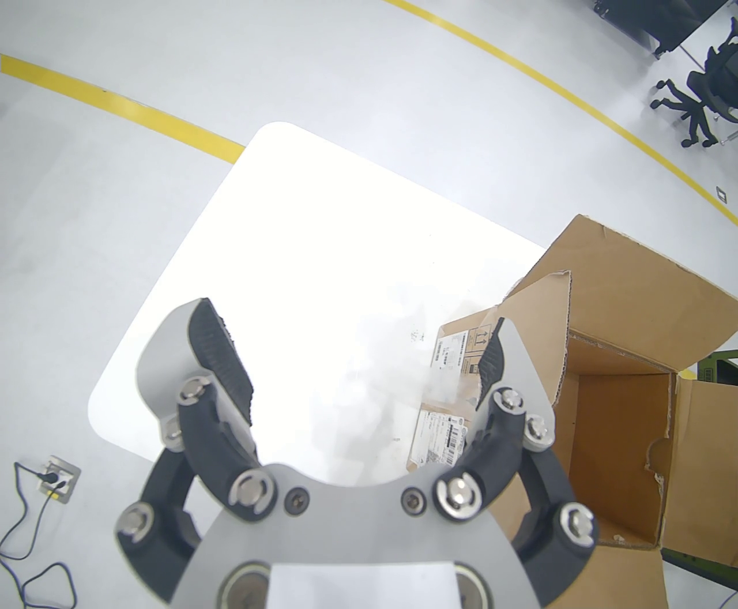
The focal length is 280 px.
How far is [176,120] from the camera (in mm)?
1113

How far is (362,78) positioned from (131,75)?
3.510 feet

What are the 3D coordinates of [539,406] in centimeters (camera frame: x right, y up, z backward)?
(5.7, -3.1, -8.5)

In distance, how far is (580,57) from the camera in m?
1.794

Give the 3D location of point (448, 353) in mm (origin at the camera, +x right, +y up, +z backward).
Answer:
(135, -69, -410)

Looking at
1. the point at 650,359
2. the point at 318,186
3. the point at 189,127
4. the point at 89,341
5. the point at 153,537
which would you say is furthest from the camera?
the point at 189,127

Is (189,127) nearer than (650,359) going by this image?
No

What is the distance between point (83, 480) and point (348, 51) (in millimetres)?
2138

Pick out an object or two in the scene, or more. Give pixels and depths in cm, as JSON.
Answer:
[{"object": "yellow floor lines", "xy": [114, 105], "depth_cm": 107.4}, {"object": "brown cardboard box", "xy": [623, 439], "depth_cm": 38.8}]

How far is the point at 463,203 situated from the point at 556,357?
128.4cm

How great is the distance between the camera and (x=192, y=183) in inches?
42.15

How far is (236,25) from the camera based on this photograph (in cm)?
127.2

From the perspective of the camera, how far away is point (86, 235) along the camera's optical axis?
3.120 feet

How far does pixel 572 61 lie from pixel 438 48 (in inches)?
43.91

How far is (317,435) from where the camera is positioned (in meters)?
0.406

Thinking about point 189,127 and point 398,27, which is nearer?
point 189,127

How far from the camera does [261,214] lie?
1.514 feet

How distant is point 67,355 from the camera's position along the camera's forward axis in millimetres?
861
